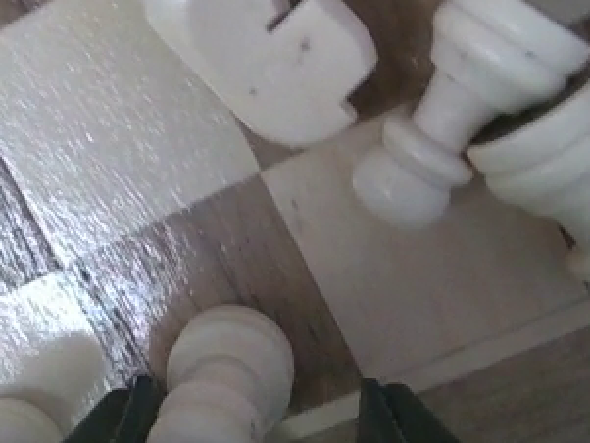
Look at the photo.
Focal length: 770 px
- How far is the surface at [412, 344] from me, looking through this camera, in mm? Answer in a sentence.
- Seen from the camera, the surface at [412, 344] lies at a depth of 99 millimetres.
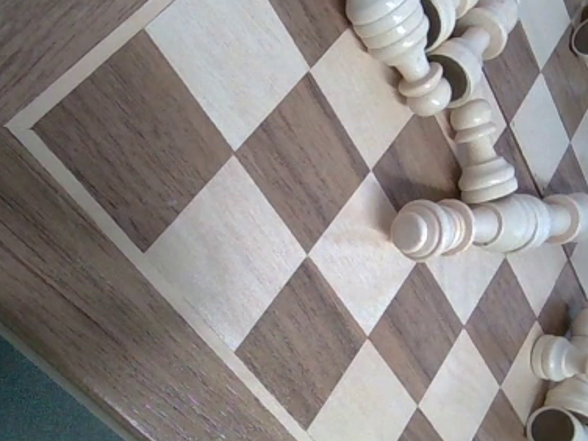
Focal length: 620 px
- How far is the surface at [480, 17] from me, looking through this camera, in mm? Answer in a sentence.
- Seen from the camera, the surface at [480, 17] lies at a depth of 172 millimetres.
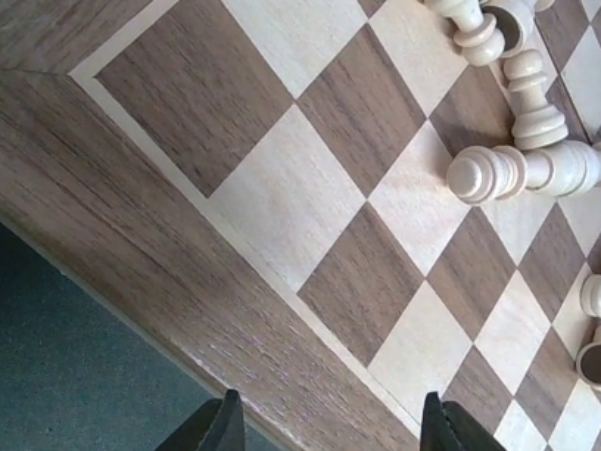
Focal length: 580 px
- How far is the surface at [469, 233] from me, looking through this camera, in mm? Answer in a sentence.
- Seen from the camera, the surface at [469, 233] lies at a depth of 165 millimetres.
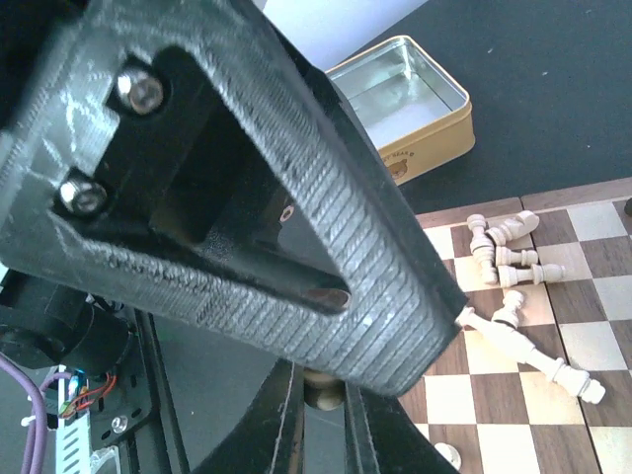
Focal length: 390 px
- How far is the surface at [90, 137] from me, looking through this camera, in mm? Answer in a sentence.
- Seen from the camera, the surface at [90, 137] lies at a depth of 65 millimetres.
